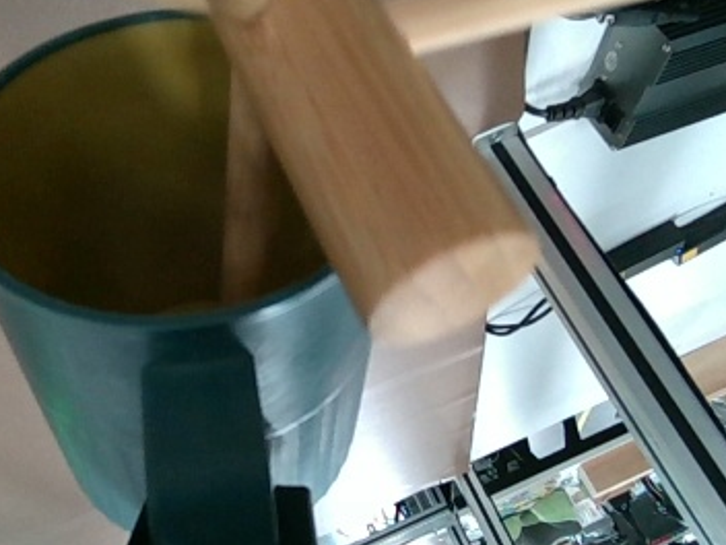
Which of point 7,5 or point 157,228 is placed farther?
point 7,5

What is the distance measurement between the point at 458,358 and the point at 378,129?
40.34 inches

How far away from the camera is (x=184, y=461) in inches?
4.63

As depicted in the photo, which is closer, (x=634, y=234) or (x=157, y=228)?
(x=157, y=228)

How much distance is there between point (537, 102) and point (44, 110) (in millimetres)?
541

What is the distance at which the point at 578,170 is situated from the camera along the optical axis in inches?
31.38

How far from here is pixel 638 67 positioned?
59.8 cm

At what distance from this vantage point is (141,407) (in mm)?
132

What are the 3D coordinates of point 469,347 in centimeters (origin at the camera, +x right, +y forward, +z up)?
(13.9, 109.2, -10.0)

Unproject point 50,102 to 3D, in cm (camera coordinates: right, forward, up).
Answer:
(-6.5, 15.9, 3.5)

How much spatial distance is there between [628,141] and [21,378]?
53.9 cm

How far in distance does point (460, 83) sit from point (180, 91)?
433mm

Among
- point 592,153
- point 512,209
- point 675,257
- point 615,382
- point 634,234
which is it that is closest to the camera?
point 512,209

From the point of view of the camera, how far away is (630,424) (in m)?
0.557

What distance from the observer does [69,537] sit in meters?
1.068

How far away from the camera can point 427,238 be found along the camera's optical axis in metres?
0.094

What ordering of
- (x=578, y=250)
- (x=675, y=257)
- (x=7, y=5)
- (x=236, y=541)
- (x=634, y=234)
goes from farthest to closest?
(x=675, y=257), (x=634, y=234), (x=578, y=250), (x=7, y=5), (x=236, y=541)

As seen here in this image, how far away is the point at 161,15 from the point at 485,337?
3.134 feet

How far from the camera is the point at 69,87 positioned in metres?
0.161

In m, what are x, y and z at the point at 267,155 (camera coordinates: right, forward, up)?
(-0.016, 0.129, 0.019)

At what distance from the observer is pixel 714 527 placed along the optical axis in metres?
0.515

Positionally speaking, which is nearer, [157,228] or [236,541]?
[236,541]

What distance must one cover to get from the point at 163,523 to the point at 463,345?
96.9 cm
